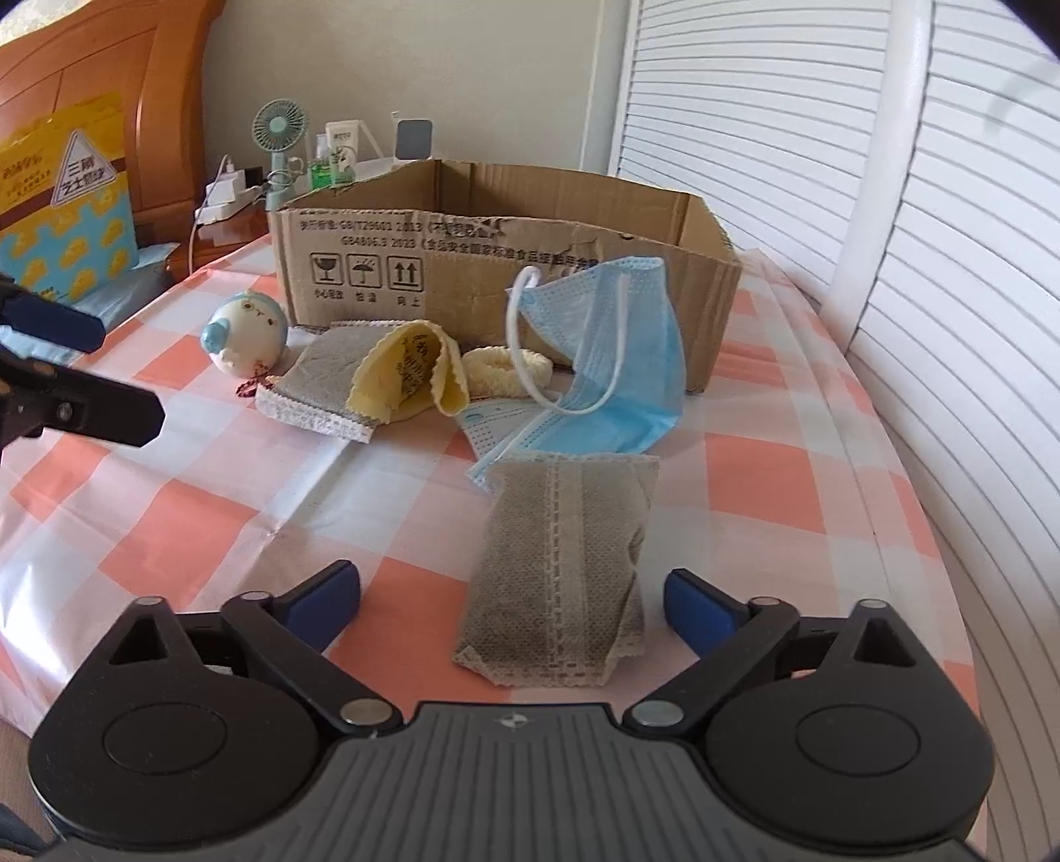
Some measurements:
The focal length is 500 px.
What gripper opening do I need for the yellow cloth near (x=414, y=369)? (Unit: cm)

4.2 cm

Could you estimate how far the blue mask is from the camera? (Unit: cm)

17.2 cm

